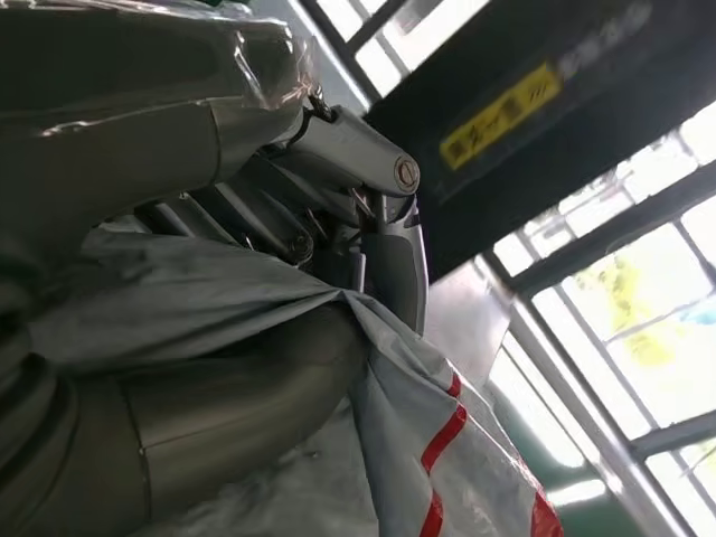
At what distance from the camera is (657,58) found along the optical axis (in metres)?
0.287

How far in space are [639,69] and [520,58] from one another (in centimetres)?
7.4

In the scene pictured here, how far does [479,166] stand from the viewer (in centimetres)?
35.4

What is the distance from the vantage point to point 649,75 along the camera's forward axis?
291 millimetres

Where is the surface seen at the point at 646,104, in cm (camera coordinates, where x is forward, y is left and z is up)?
(29.6, -18.2, 10.4)

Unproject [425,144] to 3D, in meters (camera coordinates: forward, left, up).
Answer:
(0.368, -0.052, 0.095)

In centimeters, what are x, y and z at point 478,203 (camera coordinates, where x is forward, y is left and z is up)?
(36.2, -9.1, 4.9)

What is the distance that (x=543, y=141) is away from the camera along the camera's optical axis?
32.9cm

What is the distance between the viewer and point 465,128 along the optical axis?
35.0 centimetres

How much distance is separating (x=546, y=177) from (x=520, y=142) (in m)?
0.030

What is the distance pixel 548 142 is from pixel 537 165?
17 mm

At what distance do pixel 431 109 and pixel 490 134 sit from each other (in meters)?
0.049

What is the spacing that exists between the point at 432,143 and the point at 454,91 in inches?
1.60

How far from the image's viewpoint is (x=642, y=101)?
29.6cm

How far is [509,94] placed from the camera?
0.330m

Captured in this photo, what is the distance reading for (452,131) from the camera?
35.5 centimetres

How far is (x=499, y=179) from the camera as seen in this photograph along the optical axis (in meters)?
0.350
